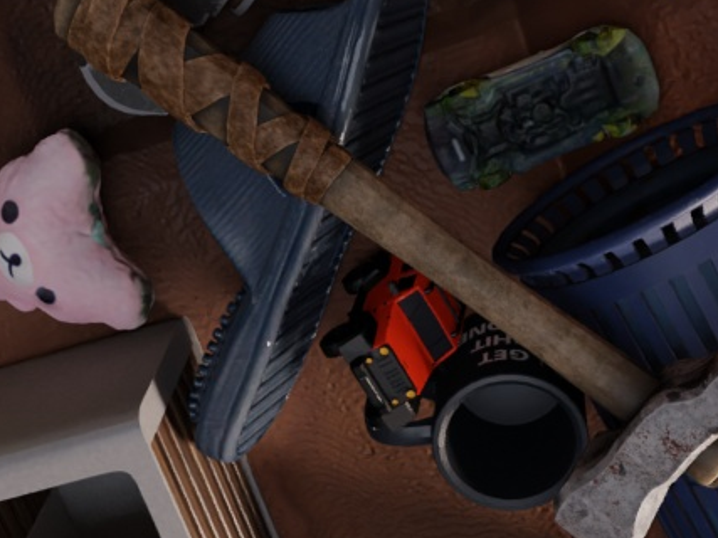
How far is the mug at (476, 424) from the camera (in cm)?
73.4
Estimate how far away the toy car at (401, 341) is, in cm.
70.7
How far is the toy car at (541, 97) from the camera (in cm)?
69.5
